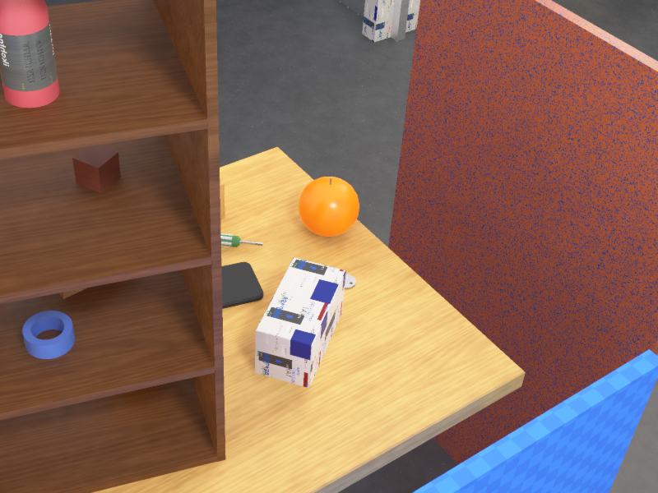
Is the separation between point (295, 133) and the camera under 200 centimeters? Answer yes or no.
Answer: No.
What's the distance to the box at (299, 322) from the camera position? Use cm. Roughly is fine.
Answer: About 111 centimeters.
How much distance separates the camera from point (190, 424)? Use cm. Roughly is fine.
Answer: About 108 centimeters.
How far are the block at (96, 168) and point (224, 113) from each other? Use cm. Roughly is fine.
Answer: About 195 centimeters.
Of the two, point (229, 244) and point (48, 472), which is closest to the camera?
Answer: Point (48, 472).
